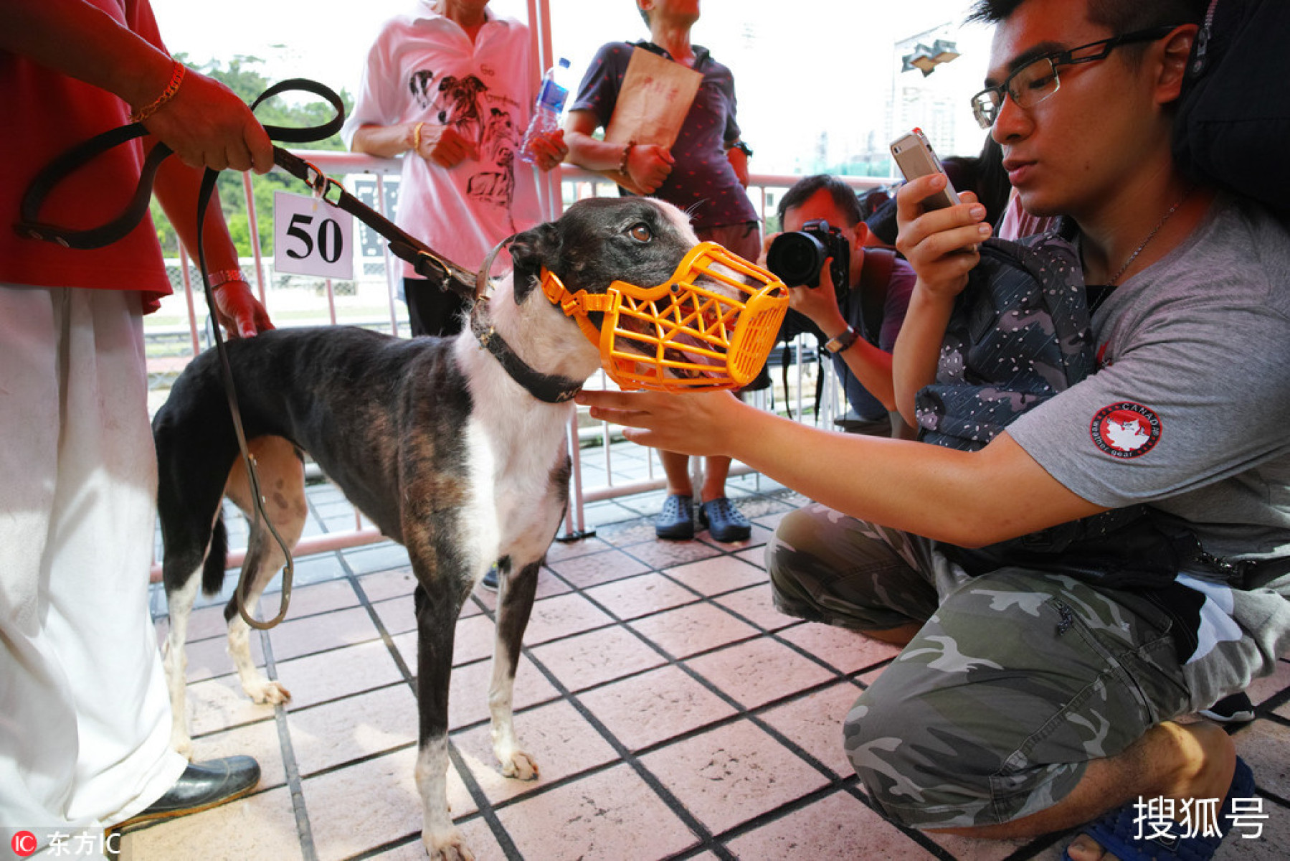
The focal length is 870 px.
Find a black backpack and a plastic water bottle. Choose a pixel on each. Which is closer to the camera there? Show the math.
Black backpack: pixel (1007, 389), depth ≈ 79.0 cm
Plastic water bottle: pixel (546, 109), depth ≈ 147.6 cm
Depths: 79.0 < 147.6
Answer: black backpack
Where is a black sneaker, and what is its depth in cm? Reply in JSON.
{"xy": [201, 789], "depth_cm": 96.0}
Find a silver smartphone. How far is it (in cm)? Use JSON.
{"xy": [921, 166], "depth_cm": 80.3}
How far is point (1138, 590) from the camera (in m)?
0.770
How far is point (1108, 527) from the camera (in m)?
0.764
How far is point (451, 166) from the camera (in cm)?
139.2
